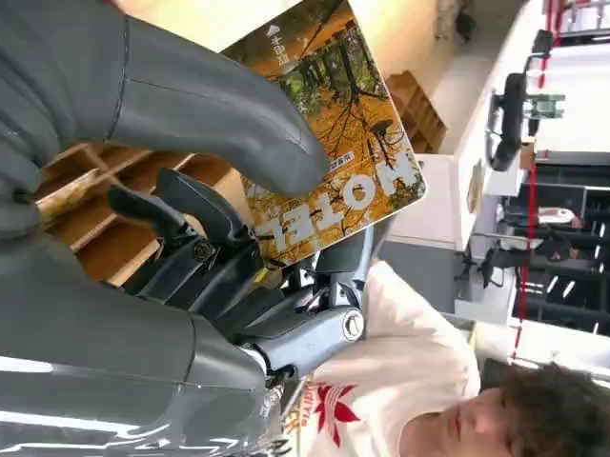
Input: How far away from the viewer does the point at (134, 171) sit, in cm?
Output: 34.6
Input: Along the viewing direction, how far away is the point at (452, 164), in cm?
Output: 67.4
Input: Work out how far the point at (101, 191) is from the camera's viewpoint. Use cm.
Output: 31.8
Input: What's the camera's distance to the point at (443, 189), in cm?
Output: 70.7
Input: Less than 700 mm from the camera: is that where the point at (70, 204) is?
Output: yes
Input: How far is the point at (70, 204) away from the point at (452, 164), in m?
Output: 0.564
